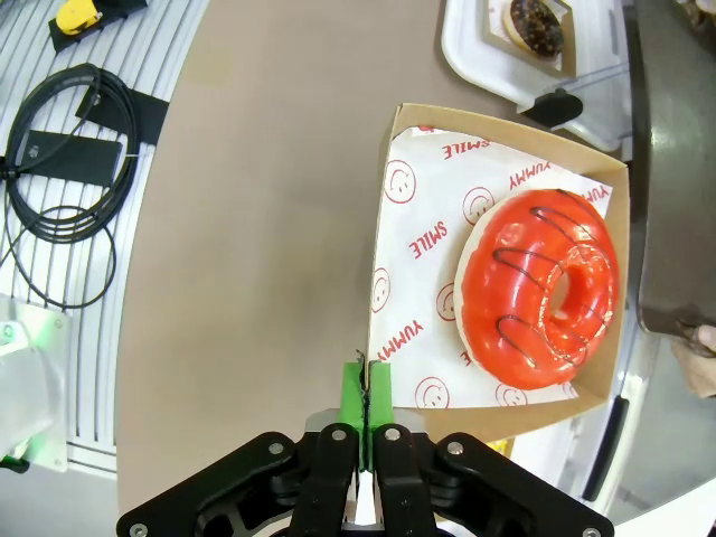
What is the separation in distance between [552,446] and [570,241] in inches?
17.74

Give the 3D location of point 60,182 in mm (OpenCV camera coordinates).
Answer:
(-387, -125, 418)

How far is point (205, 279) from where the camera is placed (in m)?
0.355

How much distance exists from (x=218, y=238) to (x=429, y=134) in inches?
9.82

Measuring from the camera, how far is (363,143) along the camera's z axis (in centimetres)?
39.0

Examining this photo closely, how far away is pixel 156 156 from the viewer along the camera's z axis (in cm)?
33.4

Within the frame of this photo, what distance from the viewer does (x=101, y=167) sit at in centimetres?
42.4

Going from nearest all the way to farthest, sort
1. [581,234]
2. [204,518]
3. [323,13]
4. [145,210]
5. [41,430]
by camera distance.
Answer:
[204,518], [581,234], [145,210], [323,13], [41,430]

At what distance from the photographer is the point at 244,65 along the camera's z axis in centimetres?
35.0

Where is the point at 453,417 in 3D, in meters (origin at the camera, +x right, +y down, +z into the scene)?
(0.043, 0.063, 0.173)

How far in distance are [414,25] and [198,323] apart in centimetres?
39.6

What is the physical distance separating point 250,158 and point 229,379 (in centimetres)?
21.1

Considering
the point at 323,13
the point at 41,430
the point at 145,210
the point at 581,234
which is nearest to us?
the point at 581,234

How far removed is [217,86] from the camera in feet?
1.130

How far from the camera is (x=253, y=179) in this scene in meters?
0.362

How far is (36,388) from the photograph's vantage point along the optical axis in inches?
15.17

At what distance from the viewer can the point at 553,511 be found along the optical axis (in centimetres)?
7.1

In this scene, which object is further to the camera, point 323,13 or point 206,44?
point 323,13

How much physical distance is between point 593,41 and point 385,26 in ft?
1.142

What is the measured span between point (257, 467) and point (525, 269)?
12.3cm

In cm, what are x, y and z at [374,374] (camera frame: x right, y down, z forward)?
(0.5, 3.2, 13.1)

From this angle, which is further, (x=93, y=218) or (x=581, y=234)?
(x=93, y=218)

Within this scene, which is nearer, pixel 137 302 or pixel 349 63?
pixel 137 302
